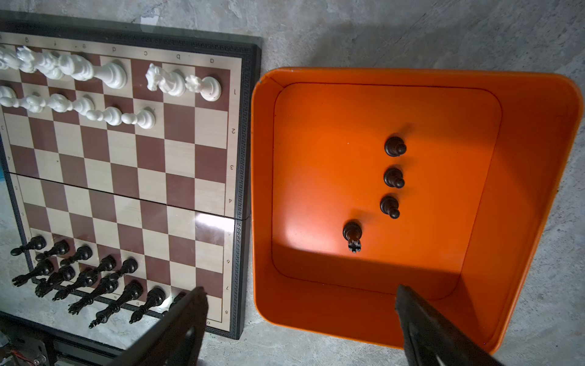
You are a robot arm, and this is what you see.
If you stood in front of the camera facing into its lens, which hand would be on the side of the orange tray near x=486, y=128: left or right?
=> Left
If air were blown at the square chessboard near x=131, y=191 from the photo's middle outward, which way would the square chessboard near x=131, y=191 be pushed, left or right?
=> Left
